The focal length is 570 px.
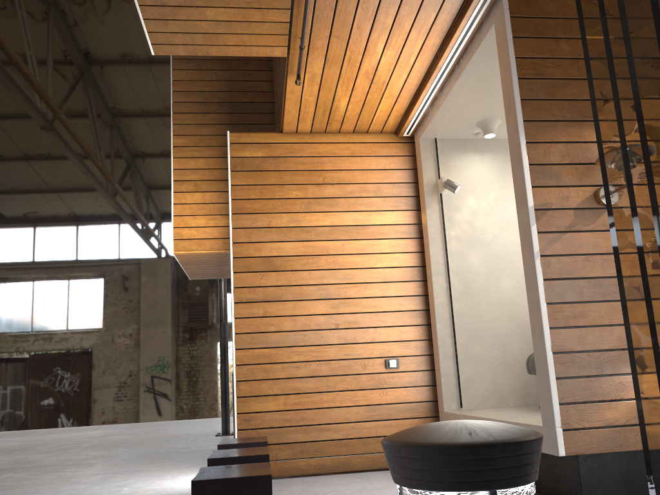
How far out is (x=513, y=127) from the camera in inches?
132

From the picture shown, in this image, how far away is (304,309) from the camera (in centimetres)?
502

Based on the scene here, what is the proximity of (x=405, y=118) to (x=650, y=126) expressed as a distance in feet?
15.0

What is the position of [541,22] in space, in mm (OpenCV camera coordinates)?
(1274, -1529, 3447)

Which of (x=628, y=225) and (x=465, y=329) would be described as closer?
(x=628, y=225)

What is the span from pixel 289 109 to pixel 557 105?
90.3 inches

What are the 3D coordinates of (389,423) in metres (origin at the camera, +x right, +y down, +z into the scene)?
(0.51, 1.27, 4.92)

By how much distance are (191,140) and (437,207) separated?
2.97m

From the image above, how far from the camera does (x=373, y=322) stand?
5067 millimetres

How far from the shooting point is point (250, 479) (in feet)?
8.08

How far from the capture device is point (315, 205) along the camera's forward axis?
520cm

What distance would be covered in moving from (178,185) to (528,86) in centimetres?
409

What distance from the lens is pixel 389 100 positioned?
4.80 meters

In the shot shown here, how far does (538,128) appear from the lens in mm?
3309

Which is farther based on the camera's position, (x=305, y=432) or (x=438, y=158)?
(x=438, y=158)

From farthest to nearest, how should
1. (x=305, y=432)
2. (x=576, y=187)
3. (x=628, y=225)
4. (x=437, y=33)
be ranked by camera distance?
1. (x=305, y=432)
2. (x=437, y=33)
3. (x=576, y=187)
4. (x=628, y=225)

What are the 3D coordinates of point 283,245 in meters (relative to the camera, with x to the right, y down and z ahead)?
(-0.41, -0.28, 5.10)

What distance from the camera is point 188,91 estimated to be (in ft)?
21.4

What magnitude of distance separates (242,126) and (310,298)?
8.38ft

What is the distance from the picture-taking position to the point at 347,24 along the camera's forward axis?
374cm

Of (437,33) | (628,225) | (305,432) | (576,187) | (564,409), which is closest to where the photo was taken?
(628,225)

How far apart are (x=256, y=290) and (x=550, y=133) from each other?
273 centimetres

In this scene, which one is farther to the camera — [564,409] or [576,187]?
[576,187]
